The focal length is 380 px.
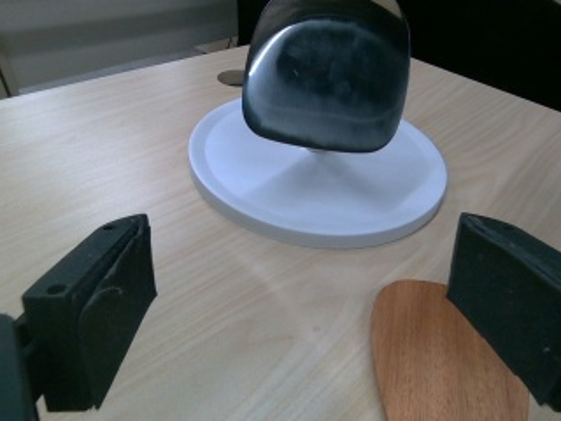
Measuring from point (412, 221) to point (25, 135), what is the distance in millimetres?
318

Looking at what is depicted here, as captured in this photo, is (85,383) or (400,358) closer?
(85,383)

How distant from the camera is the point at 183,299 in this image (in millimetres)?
207

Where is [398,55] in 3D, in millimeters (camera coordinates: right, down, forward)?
(64, -85, 210)

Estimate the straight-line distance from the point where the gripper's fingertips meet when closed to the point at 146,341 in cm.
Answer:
11.7

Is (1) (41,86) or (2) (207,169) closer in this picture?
(2) (207,169)

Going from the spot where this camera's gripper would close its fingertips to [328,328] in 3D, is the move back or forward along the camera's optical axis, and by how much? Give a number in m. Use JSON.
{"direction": "forward", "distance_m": 0.089}

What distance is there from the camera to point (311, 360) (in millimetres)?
188

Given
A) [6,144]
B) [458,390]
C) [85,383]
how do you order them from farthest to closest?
[6,144], [458,390], [85,383]

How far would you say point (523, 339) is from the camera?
77mm

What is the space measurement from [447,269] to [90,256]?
223mm

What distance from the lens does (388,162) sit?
1.017 ft

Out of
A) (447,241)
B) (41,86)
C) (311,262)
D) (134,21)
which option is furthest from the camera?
(134,21)

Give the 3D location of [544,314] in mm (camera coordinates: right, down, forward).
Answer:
(48, 19, 71)

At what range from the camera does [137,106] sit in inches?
14.43

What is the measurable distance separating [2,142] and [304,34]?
0.263 metres

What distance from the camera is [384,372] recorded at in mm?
179

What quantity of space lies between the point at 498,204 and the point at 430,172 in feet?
0.184

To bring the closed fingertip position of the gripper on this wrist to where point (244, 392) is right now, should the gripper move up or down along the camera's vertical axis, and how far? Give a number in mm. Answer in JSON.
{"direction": "down", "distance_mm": 76}

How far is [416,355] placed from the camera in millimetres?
187

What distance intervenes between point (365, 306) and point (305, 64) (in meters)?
0.140

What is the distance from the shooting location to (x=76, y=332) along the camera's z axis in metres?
0.061

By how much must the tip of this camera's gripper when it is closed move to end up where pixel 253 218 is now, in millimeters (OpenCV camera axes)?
(-22, -2, 132)

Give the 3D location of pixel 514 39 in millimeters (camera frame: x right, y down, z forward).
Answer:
(542, -397, 901)

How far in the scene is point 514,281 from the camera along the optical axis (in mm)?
78

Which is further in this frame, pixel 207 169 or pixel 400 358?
pixel 207 169

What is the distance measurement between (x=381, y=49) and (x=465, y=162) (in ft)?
0.580
